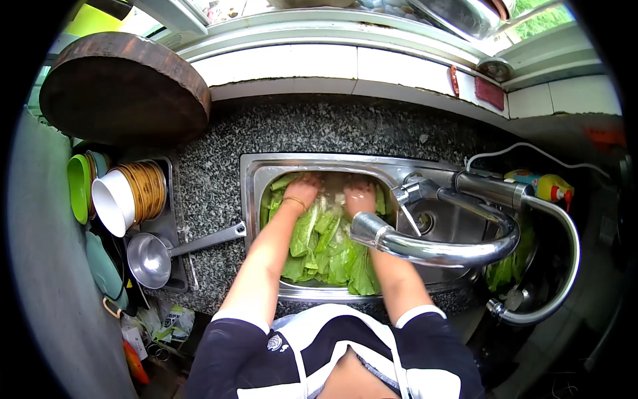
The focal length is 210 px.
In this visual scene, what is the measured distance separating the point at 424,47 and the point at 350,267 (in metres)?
0.524

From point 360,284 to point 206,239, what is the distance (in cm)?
39.5

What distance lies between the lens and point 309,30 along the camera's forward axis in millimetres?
230

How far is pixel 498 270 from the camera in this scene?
15.55 inches

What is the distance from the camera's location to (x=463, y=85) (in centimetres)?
24.5

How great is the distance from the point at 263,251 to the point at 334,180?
297mm

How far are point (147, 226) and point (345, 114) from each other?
66.1 cm

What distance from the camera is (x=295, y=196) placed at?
1.695 feet

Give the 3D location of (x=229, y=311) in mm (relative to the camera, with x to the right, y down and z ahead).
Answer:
(-136, 150, 248)

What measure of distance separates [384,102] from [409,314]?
391 mm

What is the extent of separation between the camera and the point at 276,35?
23.3cm

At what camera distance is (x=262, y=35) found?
23.2 cm

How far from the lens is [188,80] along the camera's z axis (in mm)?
189

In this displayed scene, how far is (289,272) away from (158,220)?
0.435m

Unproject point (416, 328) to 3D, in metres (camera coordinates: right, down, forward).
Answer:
(0.145, 0.187, 0.254)

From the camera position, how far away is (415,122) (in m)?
0.402

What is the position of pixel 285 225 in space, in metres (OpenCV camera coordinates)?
(-0.082, 0.039, 0.439)

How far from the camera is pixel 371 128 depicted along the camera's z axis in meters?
0.408
